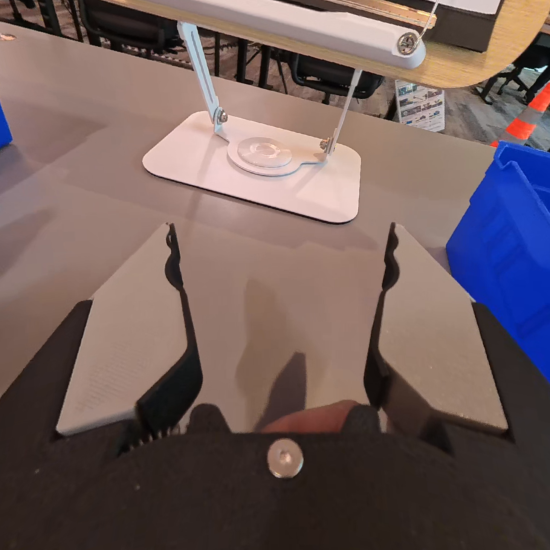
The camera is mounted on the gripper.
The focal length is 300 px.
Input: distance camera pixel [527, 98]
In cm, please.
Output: 349.6 cm
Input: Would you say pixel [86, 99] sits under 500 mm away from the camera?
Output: Yes
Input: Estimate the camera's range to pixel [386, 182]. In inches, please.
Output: 13.9 in
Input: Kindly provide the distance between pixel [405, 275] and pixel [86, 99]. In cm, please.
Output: 45.0 cm
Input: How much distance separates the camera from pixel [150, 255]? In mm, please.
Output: 105 mm
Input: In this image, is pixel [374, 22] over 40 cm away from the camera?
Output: No
